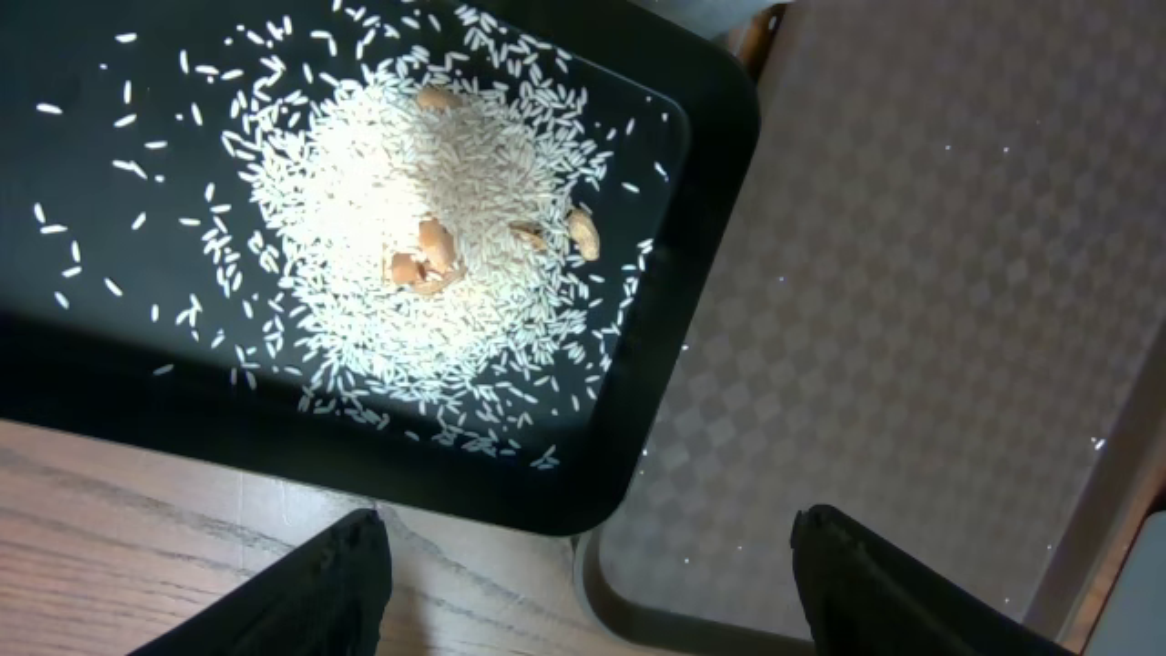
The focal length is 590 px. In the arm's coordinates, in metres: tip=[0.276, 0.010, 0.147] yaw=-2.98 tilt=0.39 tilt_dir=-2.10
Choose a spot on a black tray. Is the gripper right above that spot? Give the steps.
Black tray: at (82, 354)
Going straight down, the gripper lands at: (491, 351)
Error right in the image ≈ -0.145 m
Error up in the image ≈ 0.004 m
Image right, in the arm's axes = (cos(yaw), sin(yaw)) = (cos(-2.98), sin(-2.98)) = (-0.987, -0.161)
Image up, in the arm's axes = (-sin(yaw), cos(yaw)) = (0.161, -0.987)
Move = error right * image right + error up * image up = -0.145 * (-0.987, -0.161) + 0.004 * (0.161, -0.987) = (0.144, 0.019) m
New position = tip + move = (0.276, 0.010) + (0.144, 0.019) = (0.420, 0.029) m
Distance to move = sqrt(0.144^2 + 0.019^2) = 0.145 m
Lined up (within 0.02 m)? 0.145 >= 0.02, so no
